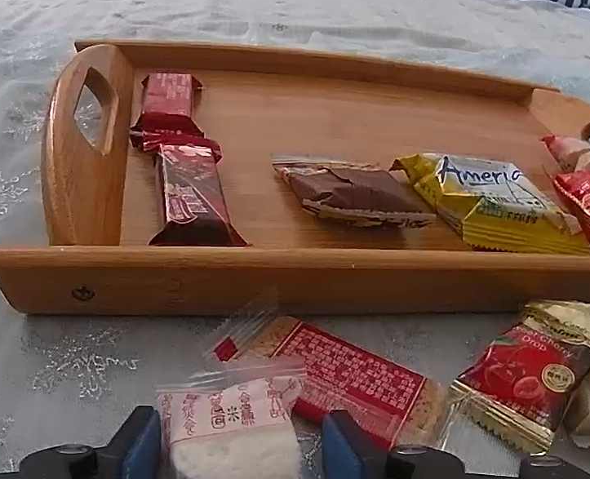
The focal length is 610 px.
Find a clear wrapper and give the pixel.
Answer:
(234, 455)

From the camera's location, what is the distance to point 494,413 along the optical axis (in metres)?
0.183

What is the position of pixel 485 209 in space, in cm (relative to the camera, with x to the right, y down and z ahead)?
(8.2, -1.3, 25.2)

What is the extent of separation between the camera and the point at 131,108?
0.340m

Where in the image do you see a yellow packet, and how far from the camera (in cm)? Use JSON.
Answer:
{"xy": [495, 202], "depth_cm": 25.8}

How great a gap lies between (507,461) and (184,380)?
10.5cm

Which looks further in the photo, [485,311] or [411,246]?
[411,246]

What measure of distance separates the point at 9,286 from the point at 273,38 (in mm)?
388

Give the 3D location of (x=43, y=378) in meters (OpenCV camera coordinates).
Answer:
(-0.078, 0.043, 0.176)

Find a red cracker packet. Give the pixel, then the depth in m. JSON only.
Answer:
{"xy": [357, 382], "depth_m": 0.186}

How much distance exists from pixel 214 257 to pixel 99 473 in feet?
0.357

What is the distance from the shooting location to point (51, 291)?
7.54 inches

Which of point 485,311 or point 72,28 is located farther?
point 72,28

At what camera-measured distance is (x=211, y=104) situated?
1.175 ft

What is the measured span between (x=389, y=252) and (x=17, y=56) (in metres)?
0.325

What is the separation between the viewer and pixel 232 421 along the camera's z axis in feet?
0.485

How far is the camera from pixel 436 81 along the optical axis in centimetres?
44.7

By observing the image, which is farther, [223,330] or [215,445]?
[223,330]

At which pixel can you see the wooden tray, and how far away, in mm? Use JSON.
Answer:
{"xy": [332, 276], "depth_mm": 210}

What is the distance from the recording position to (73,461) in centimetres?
9.4

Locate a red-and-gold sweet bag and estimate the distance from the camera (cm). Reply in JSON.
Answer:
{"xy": [536, 382], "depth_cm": 18.5}

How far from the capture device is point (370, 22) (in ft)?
2.175
